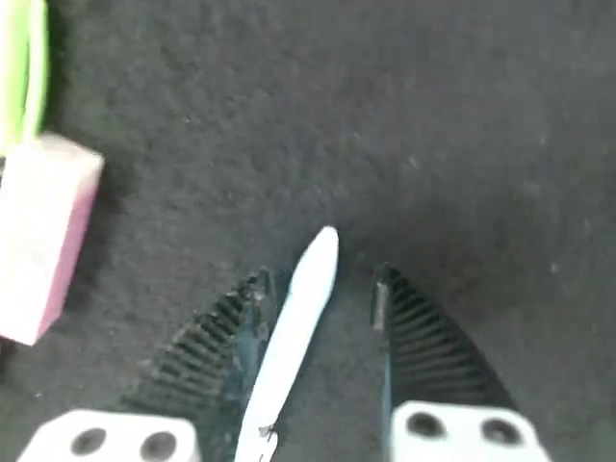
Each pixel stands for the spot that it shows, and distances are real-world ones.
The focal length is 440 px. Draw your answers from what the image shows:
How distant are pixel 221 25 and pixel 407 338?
84 mm

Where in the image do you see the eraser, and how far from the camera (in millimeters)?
[48, 241], 115 millimeters

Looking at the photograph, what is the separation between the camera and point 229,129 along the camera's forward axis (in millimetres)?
113

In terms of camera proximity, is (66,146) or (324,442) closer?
(66,146)

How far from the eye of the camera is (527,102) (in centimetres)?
10.6

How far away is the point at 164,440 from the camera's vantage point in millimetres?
76

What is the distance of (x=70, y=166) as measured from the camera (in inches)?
4.32

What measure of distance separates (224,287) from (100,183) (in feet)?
0.15

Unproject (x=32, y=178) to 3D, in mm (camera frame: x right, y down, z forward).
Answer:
(-66, -11, 108)

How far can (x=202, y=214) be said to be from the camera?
0.12m

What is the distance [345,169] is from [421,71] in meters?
0.03

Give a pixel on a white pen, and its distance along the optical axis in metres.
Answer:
(301, 312), 0.128 metres

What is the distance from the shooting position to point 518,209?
0.389 feet

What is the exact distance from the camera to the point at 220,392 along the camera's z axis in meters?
0.09

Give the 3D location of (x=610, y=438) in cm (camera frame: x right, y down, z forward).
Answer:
(11.3, 7.8, 15.8)

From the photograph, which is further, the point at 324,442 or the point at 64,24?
the point at 324,442

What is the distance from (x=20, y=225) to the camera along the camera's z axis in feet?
0.37

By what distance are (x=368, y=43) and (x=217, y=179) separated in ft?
0.17
